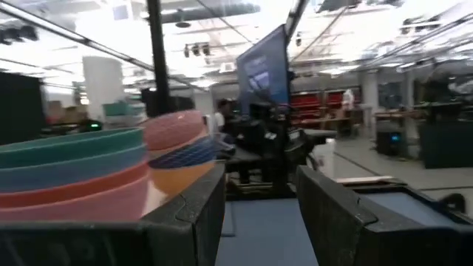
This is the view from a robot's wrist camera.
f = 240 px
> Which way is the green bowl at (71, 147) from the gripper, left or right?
left
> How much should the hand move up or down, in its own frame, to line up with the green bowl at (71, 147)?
down 3.4 cm
